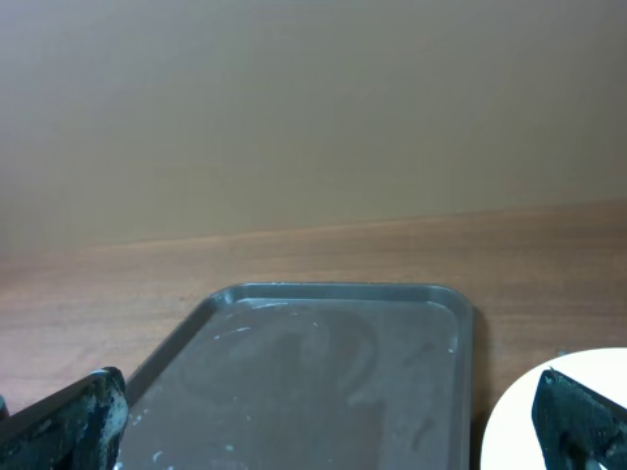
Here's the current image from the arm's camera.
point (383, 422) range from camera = 306 millimeters
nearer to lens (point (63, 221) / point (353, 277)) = Point (353, 277)
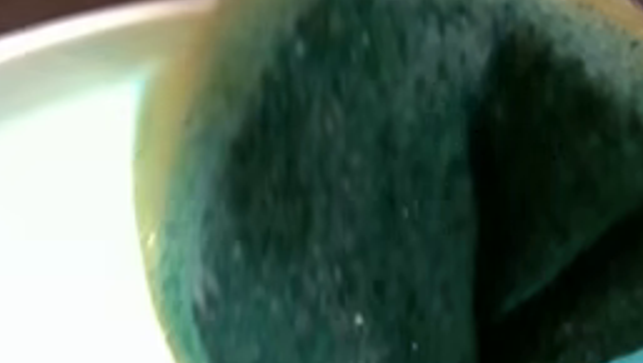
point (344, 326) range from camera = 93 millimeters
